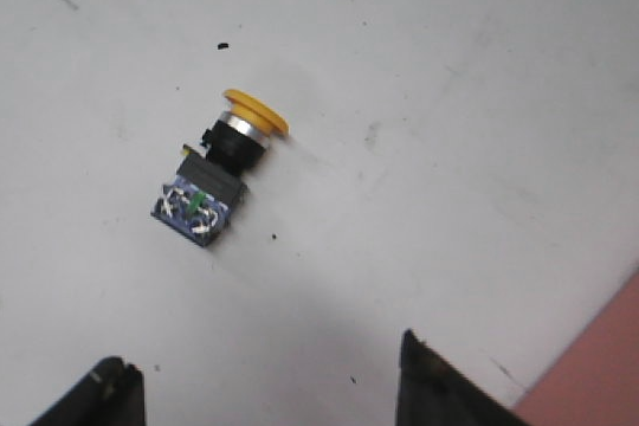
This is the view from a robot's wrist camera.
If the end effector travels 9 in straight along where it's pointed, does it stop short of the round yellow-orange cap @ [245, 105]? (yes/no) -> no
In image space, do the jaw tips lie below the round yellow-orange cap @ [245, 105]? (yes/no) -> yes
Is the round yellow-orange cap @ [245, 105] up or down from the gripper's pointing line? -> up
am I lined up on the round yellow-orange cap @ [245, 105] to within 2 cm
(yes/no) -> no
